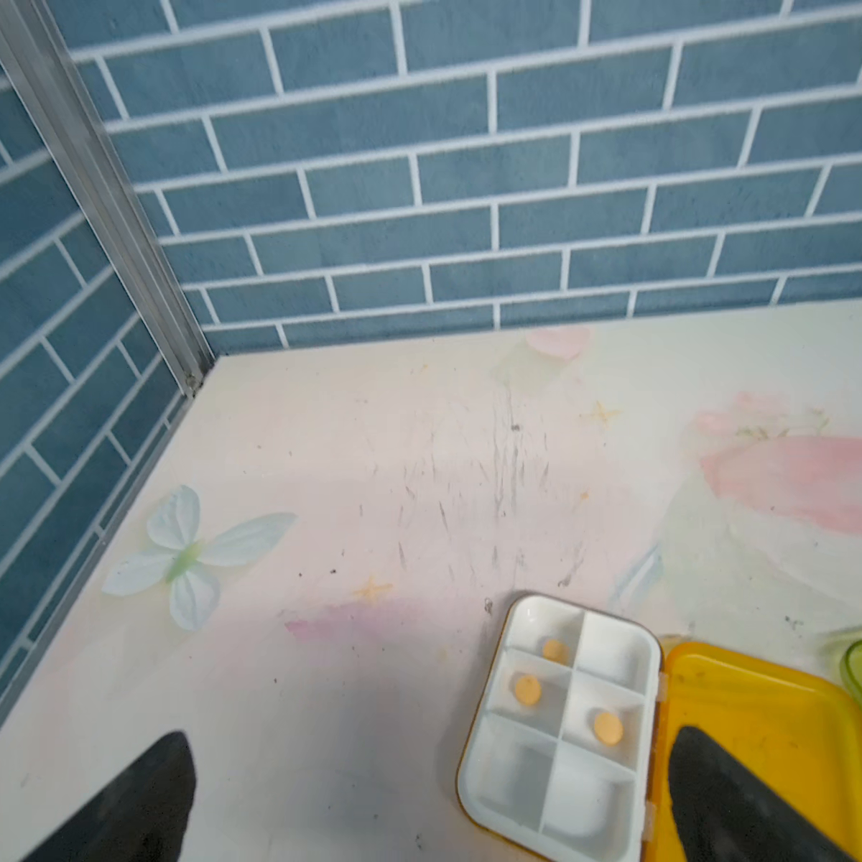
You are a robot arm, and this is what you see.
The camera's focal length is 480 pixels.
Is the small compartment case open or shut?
It is open, with its lid folded out to the side.
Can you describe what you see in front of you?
A pale surface printed with soft flowers and a butterfly-like shape is scuffed with dark marks. A small case with white compartments holding a few round, light orange pieces lies near your gripper. Behind and to the left, the walls have a brick pattern with white lines, and a metallic strip runs up the corner.
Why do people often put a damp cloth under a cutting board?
It keeps the board from sliding around while they chop.
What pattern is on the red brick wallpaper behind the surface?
The brick pattern on the wall is blue with white lines, not red.
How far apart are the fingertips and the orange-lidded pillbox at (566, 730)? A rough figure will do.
About 133 millimeters
